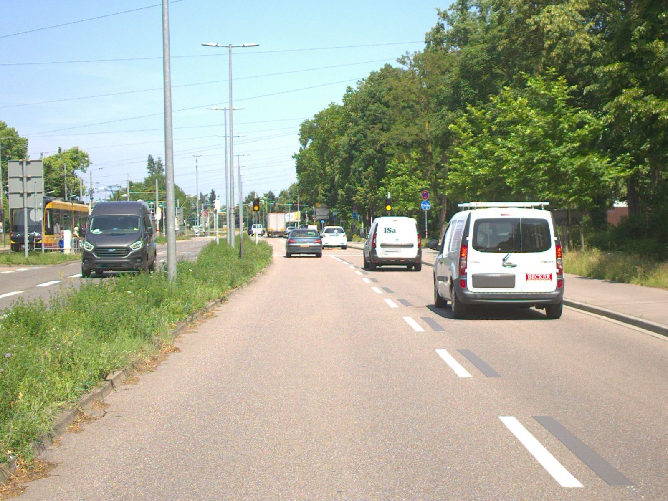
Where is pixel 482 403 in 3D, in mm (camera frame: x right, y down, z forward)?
(1260, 1288, 12159)

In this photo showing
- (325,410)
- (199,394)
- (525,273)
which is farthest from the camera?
(525,273)

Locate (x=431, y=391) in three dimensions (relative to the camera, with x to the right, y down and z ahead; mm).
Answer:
(882, 1266, 12895)

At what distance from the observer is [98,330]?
50.9 feet

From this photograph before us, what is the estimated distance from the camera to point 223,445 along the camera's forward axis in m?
9.70

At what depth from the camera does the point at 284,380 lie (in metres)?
13.8

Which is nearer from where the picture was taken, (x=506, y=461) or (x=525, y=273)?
(x=506, y=461)

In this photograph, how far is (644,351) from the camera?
17190mm

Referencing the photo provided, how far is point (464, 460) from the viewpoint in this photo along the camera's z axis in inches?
359

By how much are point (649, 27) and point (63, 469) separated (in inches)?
1536

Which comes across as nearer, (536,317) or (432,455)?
(432,455)

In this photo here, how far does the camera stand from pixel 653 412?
11.5 metres

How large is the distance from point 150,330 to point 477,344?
4121 millimetres

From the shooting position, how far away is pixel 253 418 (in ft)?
36.3

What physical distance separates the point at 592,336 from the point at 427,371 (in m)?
5.23

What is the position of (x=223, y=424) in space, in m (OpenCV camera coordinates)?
(-0.83, 1.30, 10.75)

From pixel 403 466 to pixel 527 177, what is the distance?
141 ft

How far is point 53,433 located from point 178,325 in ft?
27.1

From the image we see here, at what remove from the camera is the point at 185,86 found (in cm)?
2702

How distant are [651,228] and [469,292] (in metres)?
31.0

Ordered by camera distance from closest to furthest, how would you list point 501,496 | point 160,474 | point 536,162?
point 501,496 → point 160,474 → point 536,162

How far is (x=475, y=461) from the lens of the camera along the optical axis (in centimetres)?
917

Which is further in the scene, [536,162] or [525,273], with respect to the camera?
[536,162]
